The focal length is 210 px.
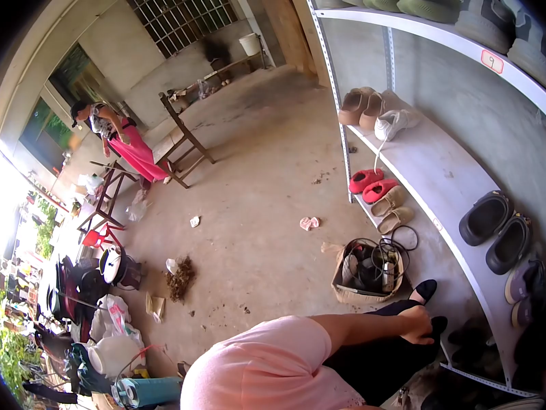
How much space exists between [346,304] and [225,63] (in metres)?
4.423

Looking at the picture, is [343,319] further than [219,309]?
No

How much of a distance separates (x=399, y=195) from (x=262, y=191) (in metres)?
1.025

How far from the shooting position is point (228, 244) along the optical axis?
1493 mm

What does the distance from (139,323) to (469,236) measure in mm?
2194

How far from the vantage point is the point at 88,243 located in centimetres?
169.9

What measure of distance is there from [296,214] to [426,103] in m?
1.056

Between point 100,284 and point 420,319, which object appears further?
point 100,284

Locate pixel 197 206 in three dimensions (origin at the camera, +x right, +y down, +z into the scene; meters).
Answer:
(-0.697, 0.010, 1.858)

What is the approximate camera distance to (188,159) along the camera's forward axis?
8.197 feet

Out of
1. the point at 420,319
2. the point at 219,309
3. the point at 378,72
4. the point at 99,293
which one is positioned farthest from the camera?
the point at 99,293

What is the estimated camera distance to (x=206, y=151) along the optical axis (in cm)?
215.1

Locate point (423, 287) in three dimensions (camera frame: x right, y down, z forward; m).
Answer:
(0.671, 0.359, 0.710)

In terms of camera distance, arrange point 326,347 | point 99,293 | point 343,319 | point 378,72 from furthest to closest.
point 99,293 > point 378,72 > point 343,319 > point 326,347

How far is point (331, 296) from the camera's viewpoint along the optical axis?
1048 mm

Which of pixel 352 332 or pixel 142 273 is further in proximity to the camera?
pixel 142 273

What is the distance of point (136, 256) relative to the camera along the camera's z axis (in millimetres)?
1863

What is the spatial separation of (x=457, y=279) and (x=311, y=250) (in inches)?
34.06

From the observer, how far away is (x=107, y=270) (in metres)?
1.402

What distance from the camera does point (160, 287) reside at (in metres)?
1.480

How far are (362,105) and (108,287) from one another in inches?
101.61

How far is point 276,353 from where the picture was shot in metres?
0.157

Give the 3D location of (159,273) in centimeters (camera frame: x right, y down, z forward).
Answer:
(-101.0, 58.9, 159.2)
